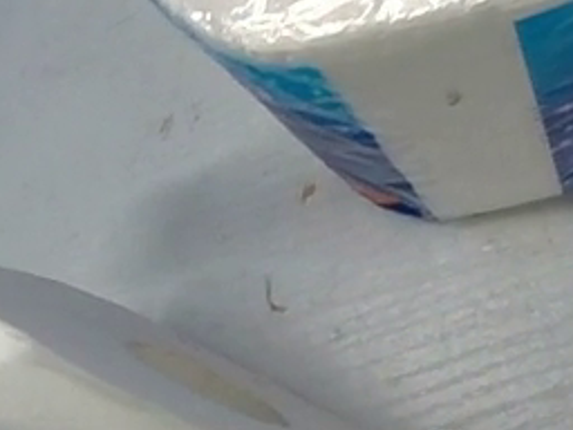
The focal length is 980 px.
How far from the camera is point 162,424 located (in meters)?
0.155

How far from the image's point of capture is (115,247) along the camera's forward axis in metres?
0.267

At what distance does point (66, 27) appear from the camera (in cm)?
28.7

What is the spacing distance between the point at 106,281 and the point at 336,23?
0.145m

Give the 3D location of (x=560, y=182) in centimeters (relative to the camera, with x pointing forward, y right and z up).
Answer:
(21.2, 5.7, 0.6)

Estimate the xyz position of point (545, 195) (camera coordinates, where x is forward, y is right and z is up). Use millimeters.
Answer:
(223, 56, 3)

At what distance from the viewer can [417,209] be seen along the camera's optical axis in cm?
22.9

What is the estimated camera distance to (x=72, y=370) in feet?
0.505

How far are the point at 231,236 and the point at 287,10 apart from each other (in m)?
0.122

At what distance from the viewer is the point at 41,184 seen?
0.279 m

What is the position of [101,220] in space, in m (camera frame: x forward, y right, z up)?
(0.270, -0.052, -0.002)

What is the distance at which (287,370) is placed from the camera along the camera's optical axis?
244 mm

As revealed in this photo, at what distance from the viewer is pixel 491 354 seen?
229 millimetres

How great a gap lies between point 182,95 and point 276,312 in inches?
2.63

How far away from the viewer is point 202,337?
0.829 ft
